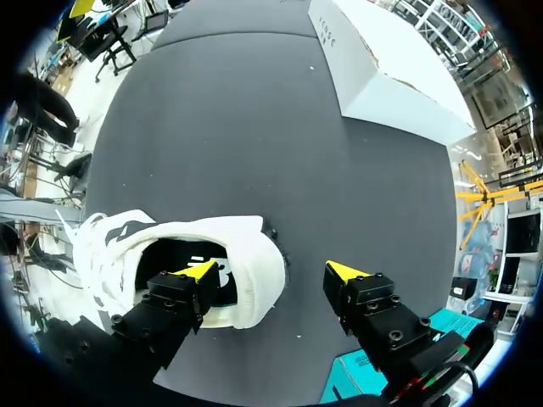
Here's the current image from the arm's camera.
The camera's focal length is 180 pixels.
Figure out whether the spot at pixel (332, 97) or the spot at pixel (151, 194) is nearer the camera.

The spot at pixel (151, 194) is nearer the lens.

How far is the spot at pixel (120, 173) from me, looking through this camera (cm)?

Somewhere near 18.9 cm.

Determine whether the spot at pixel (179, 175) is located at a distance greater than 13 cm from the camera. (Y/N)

Y.

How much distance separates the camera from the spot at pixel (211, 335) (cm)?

17.2 cm or so.

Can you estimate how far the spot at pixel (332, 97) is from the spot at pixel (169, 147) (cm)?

About 23.9 cm apart.

